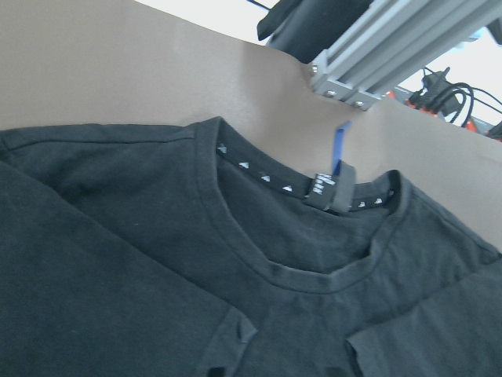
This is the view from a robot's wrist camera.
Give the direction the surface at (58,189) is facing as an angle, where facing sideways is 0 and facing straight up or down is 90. 84°
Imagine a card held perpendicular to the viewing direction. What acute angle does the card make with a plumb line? 61°
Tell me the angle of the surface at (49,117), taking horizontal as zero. 0°
